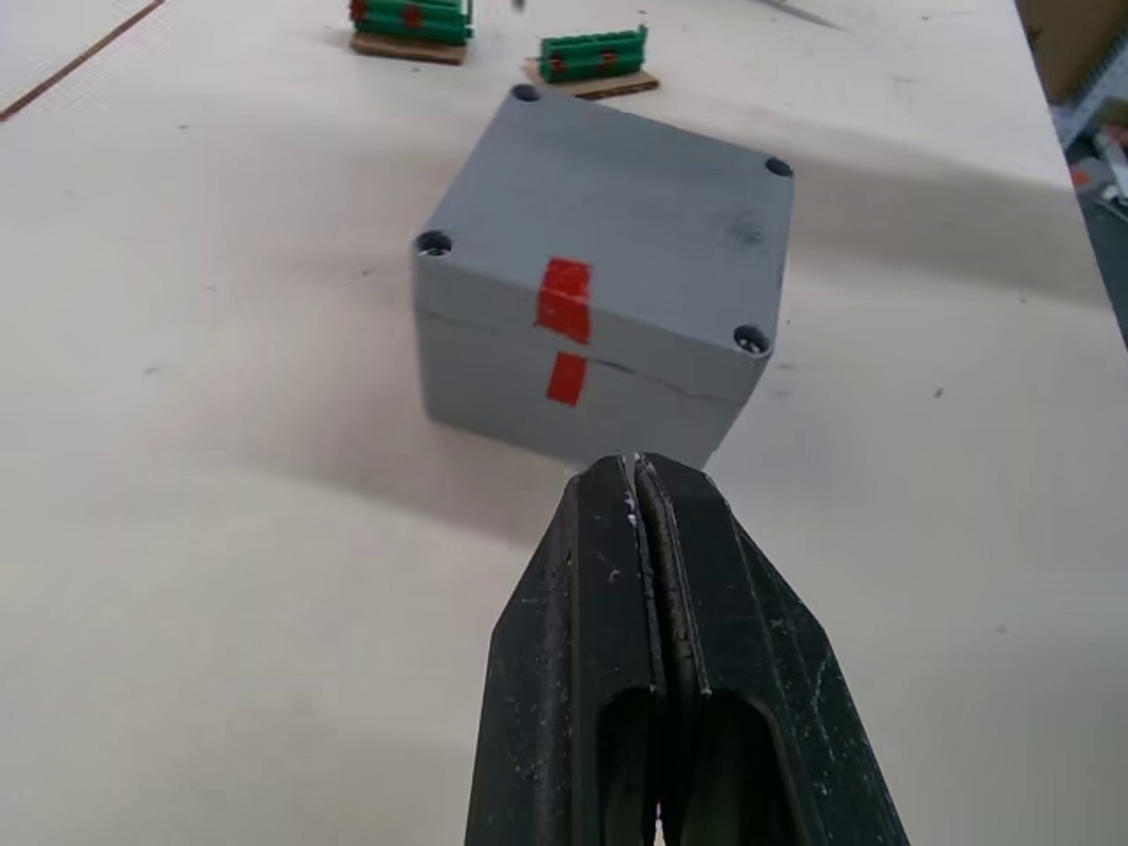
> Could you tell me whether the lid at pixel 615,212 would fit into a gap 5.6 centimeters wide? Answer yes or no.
no
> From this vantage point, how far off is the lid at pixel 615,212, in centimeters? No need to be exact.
15 centimeters
